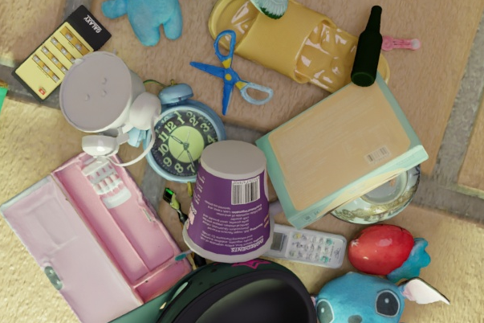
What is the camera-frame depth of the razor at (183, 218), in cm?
104.0
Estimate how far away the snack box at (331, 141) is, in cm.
96.9
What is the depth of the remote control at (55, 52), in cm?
98.6
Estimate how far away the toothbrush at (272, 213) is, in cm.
103.5
